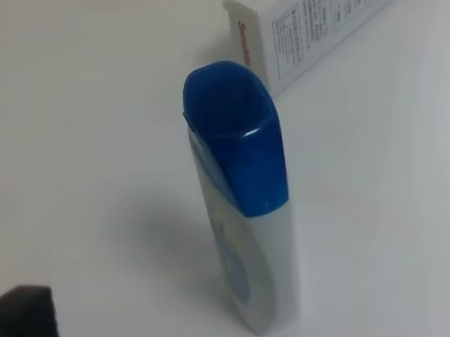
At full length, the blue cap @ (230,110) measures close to 6 centimetres.
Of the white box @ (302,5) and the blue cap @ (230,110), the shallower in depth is the blue cap.
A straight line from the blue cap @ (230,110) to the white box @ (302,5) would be 21 centimetres long.
